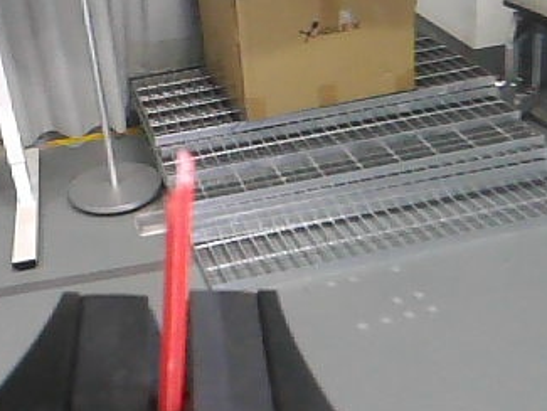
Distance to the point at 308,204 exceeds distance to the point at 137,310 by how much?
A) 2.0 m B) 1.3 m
A
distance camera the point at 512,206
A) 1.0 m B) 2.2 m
B
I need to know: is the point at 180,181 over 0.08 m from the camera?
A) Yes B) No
A
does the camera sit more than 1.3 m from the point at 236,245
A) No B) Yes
B
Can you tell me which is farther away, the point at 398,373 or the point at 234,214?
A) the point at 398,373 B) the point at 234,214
B
